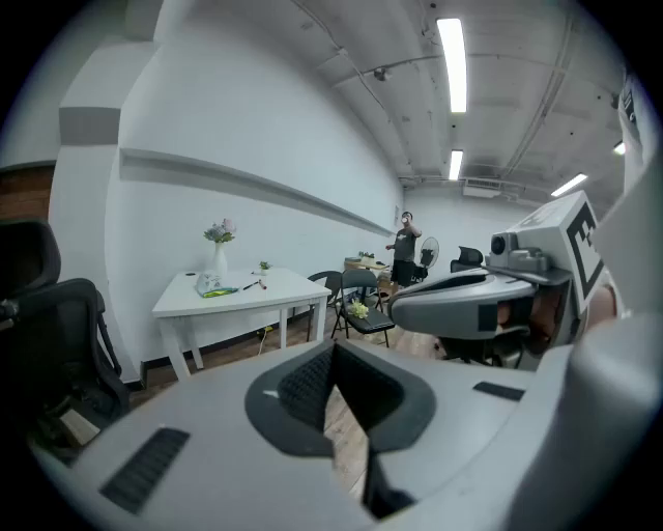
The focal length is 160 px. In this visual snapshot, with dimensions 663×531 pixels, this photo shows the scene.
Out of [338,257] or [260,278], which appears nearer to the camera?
[260,278]

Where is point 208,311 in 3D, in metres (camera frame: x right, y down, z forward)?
(-0.447, 0.168, 0.458)

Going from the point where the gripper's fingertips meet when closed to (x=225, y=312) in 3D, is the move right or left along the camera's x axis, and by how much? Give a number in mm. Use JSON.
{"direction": "left", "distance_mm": 418}

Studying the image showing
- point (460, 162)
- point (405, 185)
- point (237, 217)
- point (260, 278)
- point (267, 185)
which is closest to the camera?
point (260, 278)

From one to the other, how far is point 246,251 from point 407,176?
4569mm

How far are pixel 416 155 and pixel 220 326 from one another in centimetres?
460.0

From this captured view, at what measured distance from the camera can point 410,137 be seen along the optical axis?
2.416 m

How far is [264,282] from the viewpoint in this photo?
2.743 feet

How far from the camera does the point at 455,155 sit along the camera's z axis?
200.1 cm

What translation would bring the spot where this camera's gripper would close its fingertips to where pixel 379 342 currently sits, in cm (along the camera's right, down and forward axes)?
(49.5, 80.6, 146.2)

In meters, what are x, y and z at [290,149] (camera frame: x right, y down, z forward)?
(-0.388, -1.032, 1.188)

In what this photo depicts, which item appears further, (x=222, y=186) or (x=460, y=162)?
(x=460, y=162)

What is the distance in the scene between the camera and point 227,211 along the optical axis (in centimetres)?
102.5

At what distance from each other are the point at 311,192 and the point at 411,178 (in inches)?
151.14

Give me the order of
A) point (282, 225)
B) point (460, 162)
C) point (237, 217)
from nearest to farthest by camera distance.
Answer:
point (237, 217) < point (282, 225) < point (460, 162)

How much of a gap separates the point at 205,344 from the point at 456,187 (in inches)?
246.00

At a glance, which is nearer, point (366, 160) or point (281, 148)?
point (281, 148)

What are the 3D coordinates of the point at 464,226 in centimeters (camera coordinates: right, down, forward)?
(381.1, -111.1, 369.7)

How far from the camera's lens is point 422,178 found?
12.094 ft

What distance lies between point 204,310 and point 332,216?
74.83 inches

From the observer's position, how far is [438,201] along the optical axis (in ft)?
13.328

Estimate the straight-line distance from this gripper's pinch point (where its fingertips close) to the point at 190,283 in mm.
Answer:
896

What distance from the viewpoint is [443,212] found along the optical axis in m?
4.005

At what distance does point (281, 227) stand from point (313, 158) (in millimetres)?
801

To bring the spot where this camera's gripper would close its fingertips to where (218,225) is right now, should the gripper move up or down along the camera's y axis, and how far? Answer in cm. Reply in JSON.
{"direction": "up", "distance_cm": 27.6}

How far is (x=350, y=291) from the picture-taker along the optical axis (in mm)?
2855

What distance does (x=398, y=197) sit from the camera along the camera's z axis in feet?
13.672
